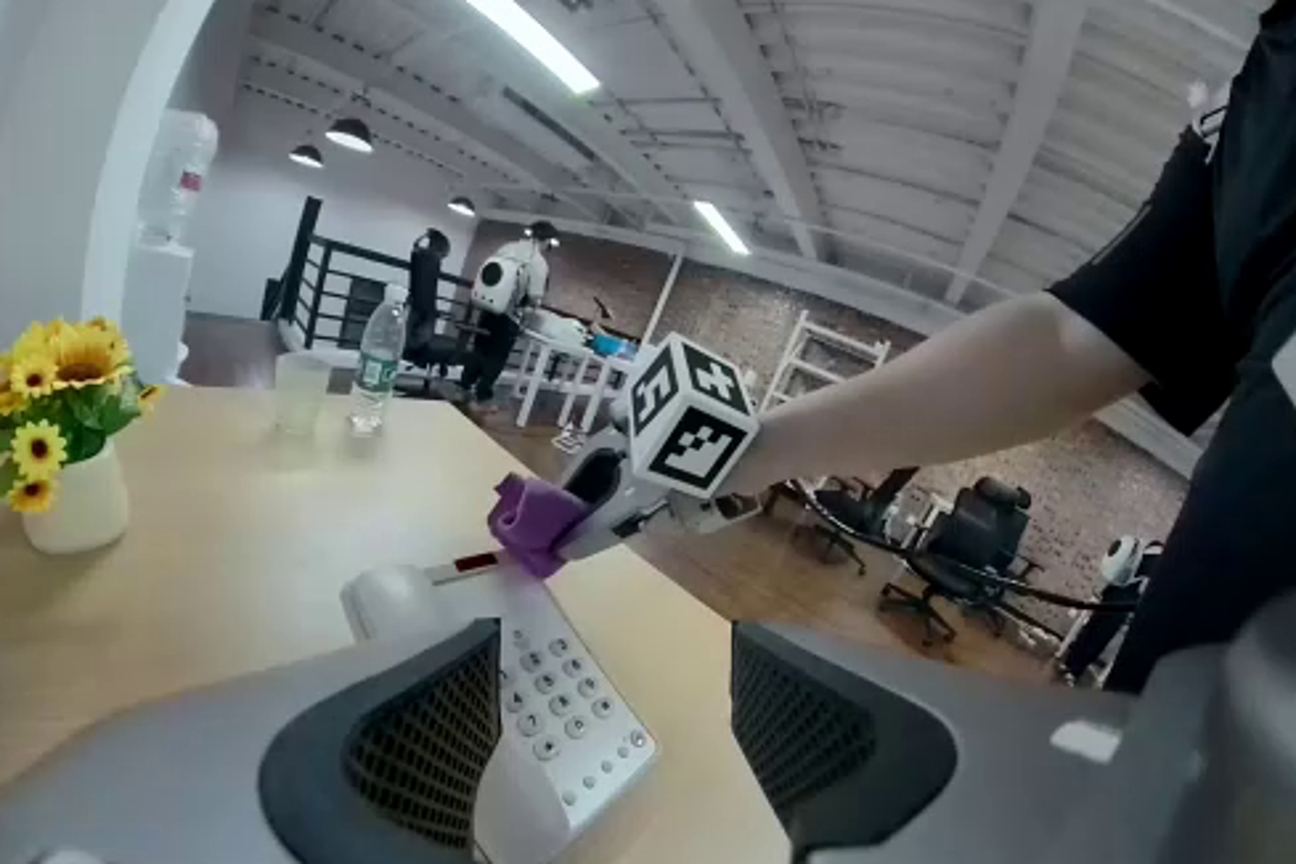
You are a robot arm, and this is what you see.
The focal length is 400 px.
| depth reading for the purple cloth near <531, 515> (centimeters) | 30.6 |
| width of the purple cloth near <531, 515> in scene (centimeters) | 6.0 |
